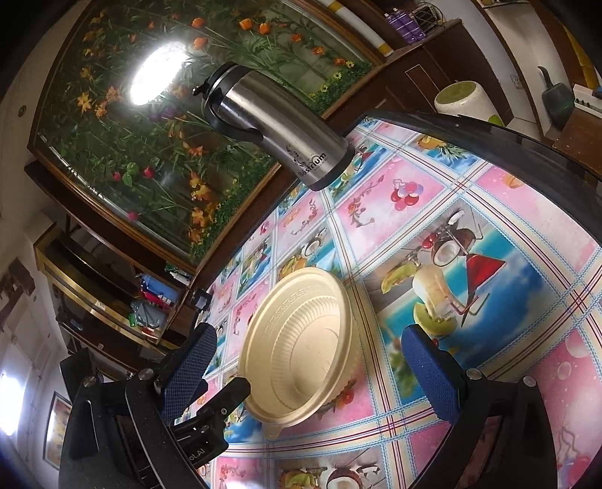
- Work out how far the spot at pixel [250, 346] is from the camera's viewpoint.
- 0.232 m
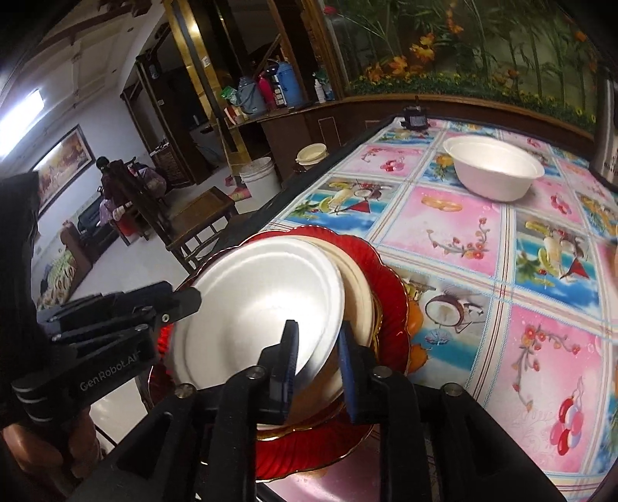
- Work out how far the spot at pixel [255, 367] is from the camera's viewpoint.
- 0.080 m
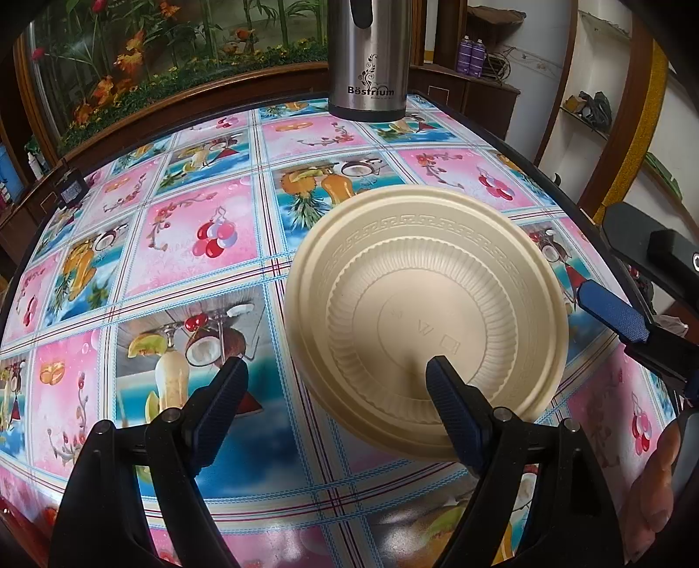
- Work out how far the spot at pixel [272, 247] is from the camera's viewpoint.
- 0.195 m
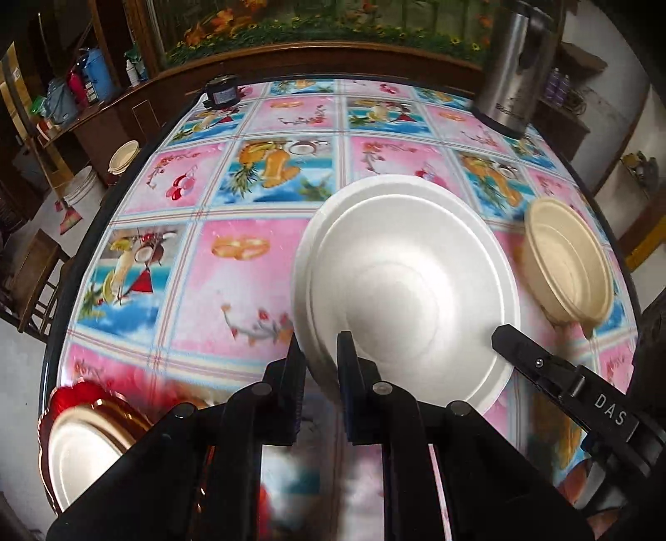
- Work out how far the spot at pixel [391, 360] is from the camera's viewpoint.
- 0.147 m
